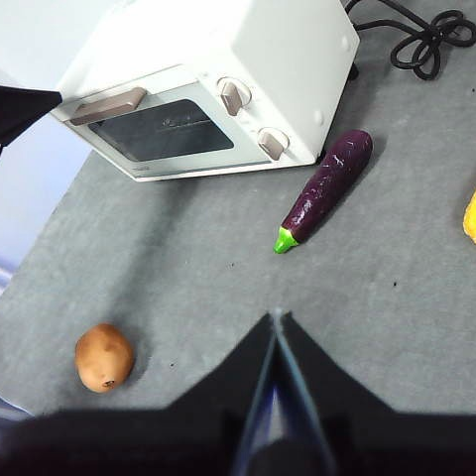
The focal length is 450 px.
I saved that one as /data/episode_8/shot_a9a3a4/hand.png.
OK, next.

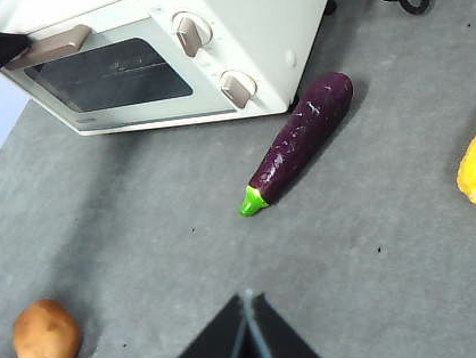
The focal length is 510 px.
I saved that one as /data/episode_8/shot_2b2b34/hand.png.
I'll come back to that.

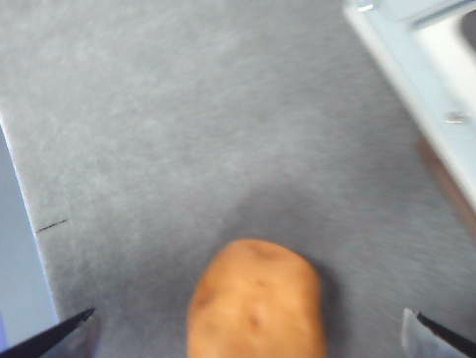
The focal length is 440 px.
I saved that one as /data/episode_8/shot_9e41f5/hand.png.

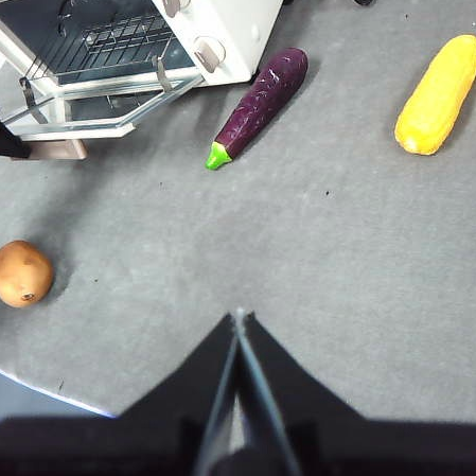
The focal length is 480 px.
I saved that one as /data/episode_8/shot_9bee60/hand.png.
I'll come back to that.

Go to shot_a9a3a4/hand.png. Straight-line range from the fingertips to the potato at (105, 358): 447 mm.
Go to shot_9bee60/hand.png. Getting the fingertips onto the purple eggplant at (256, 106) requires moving 15 mm to the right, 11 mm up and 424 mm forward.
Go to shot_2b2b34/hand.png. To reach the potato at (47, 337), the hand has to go left.
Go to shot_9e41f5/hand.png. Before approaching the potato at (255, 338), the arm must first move 2 mm to the left and 31 mm down.
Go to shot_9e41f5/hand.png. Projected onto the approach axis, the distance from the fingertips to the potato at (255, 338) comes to 35 mm.
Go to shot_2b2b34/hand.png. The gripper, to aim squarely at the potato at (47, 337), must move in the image down.
